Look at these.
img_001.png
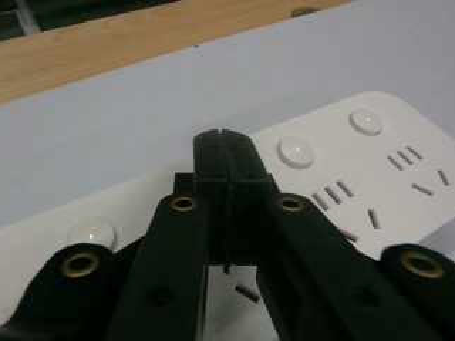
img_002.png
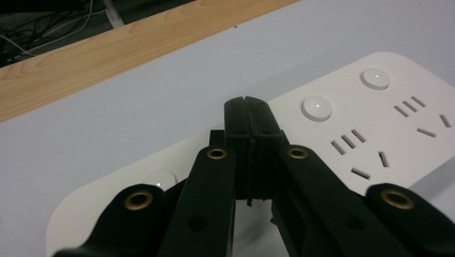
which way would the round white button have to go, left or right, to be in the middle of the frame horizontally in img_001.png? left
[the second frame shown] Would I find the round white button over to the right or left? right
